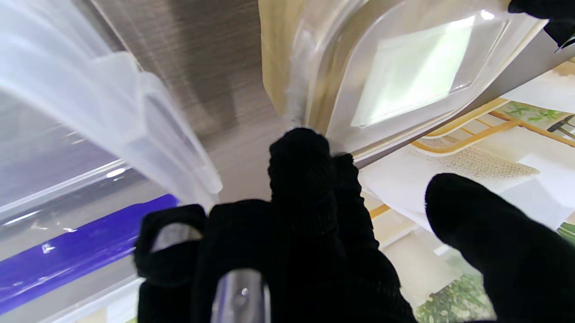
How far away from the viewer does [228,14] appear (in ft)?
0.347

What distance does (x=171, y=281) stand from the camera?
5.8 centimetres

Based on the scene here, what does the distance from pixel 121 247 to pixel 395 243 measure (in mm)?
294

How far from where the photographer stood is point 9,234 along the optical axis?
135 mm

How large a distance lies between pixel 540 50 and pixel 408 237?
357 mm

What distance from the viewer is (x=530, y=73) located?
0.455 metres

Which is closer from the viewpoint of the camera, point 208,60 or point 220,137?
point 208,60

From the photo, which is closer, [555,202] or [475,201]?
[475,201]

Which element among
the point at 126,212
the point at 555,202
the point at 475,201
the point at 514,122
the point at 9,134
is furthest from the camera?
the point at 514,122

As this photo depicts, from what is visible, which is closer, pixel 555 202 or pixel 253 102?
pixel 253 102

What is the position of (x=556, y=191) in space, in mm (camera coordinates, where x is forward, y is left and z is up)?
(348, -382, -47)

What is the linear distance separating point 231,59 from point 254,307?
0.113m

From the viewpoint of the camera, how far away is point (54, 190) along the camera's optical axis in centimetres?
13.3

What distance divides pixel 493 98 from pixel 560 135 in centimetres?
12.3

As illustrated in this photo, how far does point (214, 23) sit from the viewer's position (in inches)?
4.18

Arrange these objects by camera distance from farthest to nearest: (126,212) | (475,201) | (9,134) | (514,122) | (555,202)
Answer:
(514,122) → (555,202) → (126,212) → (9,134) → (475,201)

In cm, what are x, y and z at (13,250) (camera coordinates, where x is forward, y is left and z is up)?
(13.2, 15.5, -5.1)

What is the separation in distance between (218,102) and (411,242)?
0.292m

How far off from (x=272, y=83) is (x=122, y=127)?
0.097 metres

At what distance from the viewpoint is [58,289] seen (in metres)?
0.125

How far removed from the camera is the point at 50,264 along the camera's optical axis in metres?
0.128

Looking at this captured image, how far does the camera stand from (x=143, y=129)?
0.054 m

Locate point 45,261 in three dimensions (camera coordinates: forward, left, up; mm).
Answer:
(129, 133, -55)
